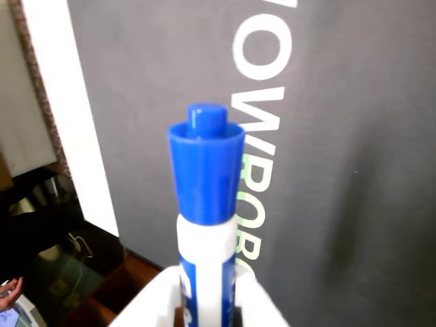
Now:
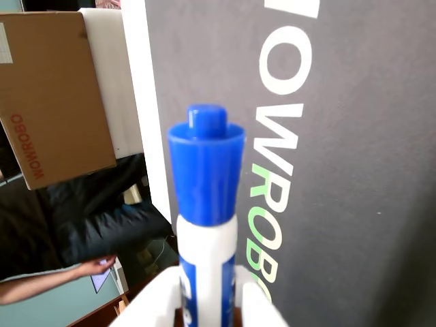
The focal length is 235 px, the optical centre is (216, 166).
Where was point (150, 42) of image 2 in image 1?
[75, 28]
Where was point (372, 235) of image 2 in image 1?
[350, 190]
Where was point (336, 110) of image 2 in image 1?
[316, 90]
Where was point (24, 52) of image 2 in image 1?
out of view
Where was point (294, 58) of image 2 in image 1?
[273, 44]
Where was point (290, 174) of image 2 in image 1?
[272, 154]
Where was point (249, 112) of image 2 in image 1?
[224, 100]
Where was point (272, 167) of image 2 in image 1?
[252, 151]
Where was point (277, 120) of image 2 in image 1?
[256, 104]
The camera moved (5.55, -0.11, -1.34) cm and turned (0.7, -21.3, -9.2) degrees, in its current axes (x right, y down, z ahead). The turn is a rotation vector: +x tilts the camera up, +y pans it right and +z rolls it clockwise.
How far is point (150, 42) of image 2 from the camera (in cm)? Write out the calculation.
Same point in image 1: (75, 28)
Lens distortion: small
With the camera's turn undone = (75, 28) rotated by (-0.7, 21.3, 9.2) degrees = (196, 36)
Parallax in x = 196 - 150 = 46 px
Pixels from centre = 196 - 216 = -20 px
Depth = (focal length × move right - pixels from centre × move ahead) / parallax = (235 × 5.55 - (-20) × (-1.34)) / 46 = (1304.25 - 26.8) / 46 = 1277.45 / 46 = 27.8 cm
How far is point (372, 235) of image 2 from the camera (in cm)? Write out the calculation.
Same point in image 1: (350, 190)
Lens distortion: small
With the camera's turn undone = (350, 190) rotated by (-0.7, 21.3, 9.2) degrees = (497, 240)
Parallax in x = 497 - 372 = 125 px
Pixels from centre = 497 - 216 = 281 px
Depth = (focal length × move right - pixels from centre × move ahead) / parallax = (235 × 5.55 - 281 × (-1.34)) / 125 = (1304.25 - (-376.54)) / 125 = 1680.79 / 125 = 13.4 cm
